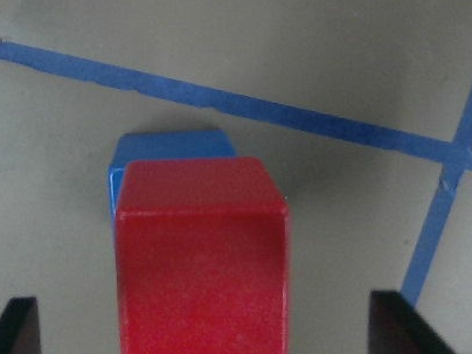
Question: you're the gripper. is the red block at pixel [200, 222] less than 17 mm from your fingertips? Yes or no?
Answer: no

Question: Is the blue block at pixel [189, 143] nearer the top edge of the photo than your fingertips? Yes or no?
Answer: Yes.

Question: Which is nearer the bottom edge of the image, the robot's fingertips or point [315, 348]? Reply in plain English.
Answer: Point [315, 348] is nearer the bottom of the image than the robot's fingertips.

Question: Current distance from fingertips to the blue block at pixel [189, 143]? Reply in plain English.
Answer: About 79 mm from the blue block at pixel [189, 143].

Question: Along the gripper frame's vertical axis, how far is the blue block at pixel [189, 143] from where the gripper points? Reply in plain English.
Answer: For the arm to point straight at the blue block at pixel [189, 143], its up/down shift in gripper coordinates is 37 mm up.

